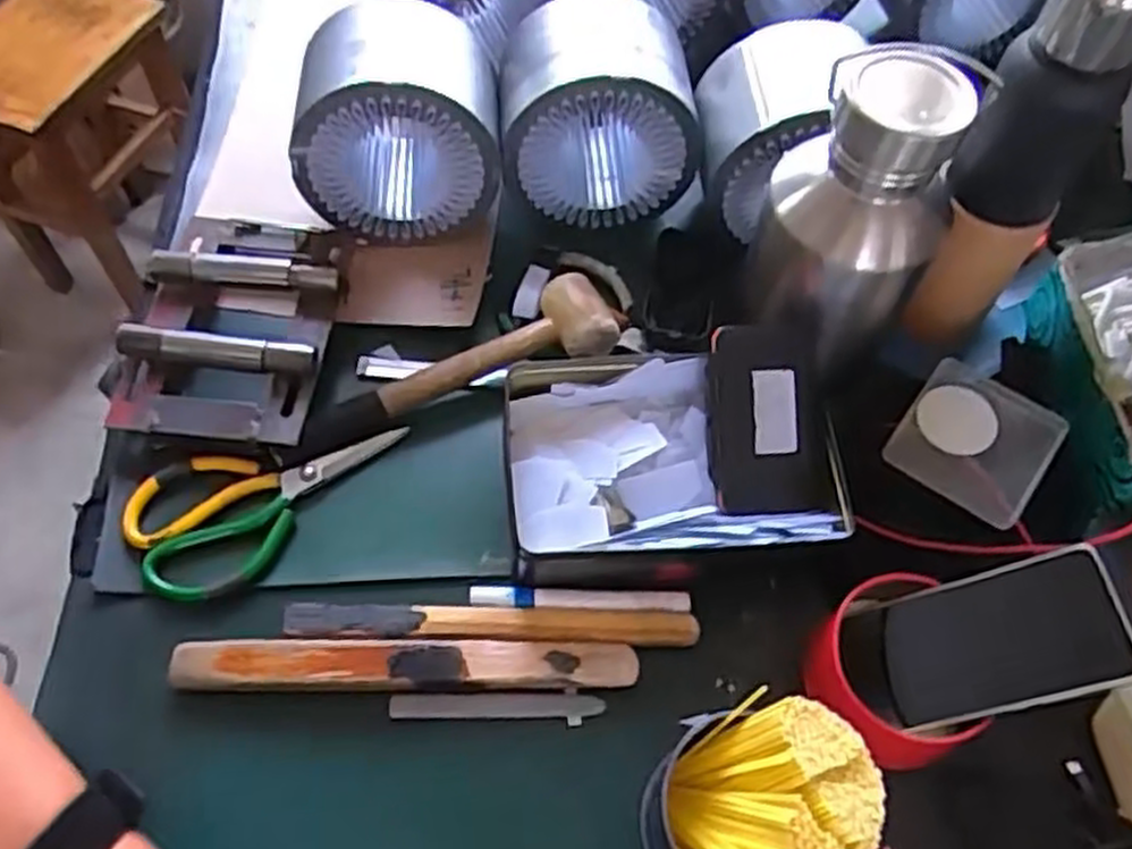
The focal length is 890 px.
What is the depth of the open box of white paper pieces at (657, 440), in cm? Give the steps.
Opposite edges: (507, 459), (829, 433)
True size across the line of sight ≈ 21.4 cm
Size in the image = √((829 - 507)² + (459 - 433)²) = 323 px
Distance = focal length · true size / size in the image = 890 · 21.4 / 323 = 59.0 cm
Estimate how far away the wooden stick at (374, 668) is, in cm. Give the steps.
Opposite edges: (169, 662), (640, 668)
True size across the line of sight ≈ 28.7 cm
Size in the image = √((640 - 169)² + (668 - 662)²) = 471 px
Distance = focal length · true size / size in the image = 890 · 28.7 / 471 = 54.2 cm
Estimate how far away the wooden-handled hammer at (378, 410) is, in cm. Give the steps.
Opposite edges: (278, 454), (624, 326)
True size across the line of sight ≈ 26.8 cm
Size in the image = √((624 - 278)² + (454 - 326)²) = 369 px
Distance = focal length · true size / size in the image = 890 · 26.8 / 369 = 64.6 cm
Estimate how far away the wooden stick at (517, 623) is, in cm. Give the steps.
Opposite edges: (283, 618), (701, 631)
True size across the line of sight ≈ 26.3 cm
Size in the image = √((701 - 283)² + (631 - 618)²) = 418 px
Distance = focal length · true size / size in the image = 890 · 26.3 / 418 = 56.0 cm
